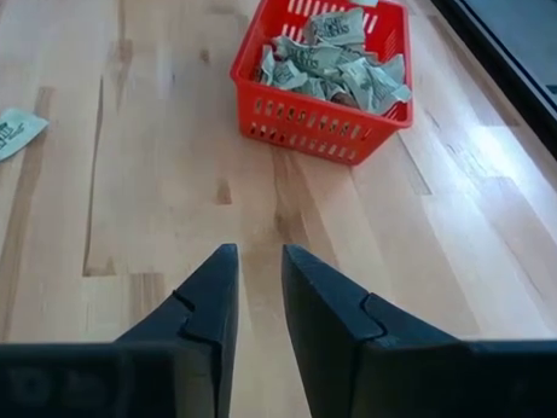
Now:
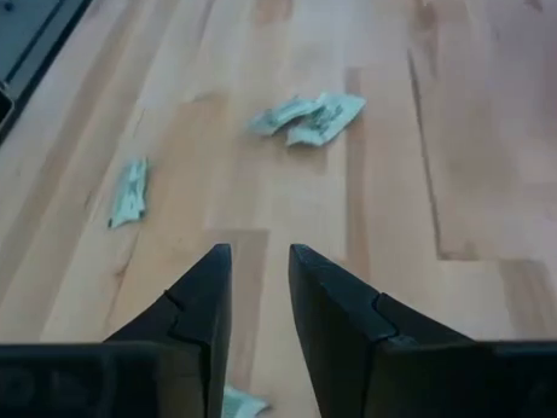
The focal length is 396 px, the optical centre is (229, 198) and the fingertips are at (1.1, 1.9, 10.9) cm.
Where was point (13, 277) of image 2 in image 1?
out of view
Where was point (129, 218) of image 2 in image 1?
out of view
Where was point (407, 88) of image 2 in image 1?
[93, 115]
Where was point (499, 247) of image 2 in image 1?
[132, 262]
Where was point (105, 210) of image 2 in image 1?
out of view
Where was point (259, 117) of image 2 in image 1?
out of view
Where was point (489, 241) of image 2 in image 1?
[126, 257]
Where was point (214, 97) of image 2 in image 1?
out of view
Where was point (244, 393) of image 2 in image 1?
out of view
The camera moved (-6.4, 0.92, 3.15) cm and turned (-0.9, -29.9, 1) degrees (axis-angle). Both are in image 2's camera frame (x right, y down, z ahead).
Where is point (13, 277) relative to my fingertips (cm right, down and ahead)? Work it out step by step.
Match in image 1: out of view, so can't triangulate
Depth by eye ≈ 27.0 cm
Right of the camera ≈ -14.9 cm
Down from the camera ≈ 5.4 cm
Offset = (right, down, depth) − fingertips = (-14.9, 5.4, 27.0) − (1.1, 1.9, 10.9) = (-16.0, 3.5, 16.1) cm
Between the fingers? no
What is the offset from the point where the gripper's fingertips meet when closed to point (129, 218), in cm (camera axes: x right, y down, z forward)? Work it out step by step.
Match in image 1: out of view, so can't triangulate
Depth by eye ≈ 26.0 cm
Right of the camera = (x − centre x) × depth / focal length = (129 − 229) × 26.0 / 396 = -6.6 cm
Down from the camera = (y − centre y) × depth / focal length = (218 − 198) × 26.0 / 396 = 1.3 cm
Offset = (right, down, depth) − fingertips = (-6.6, 1.3, 26.0) − (1.1, 1.9, 10.9) = (-7.7, -0.6, 15.1) cm
Between the fingers? no
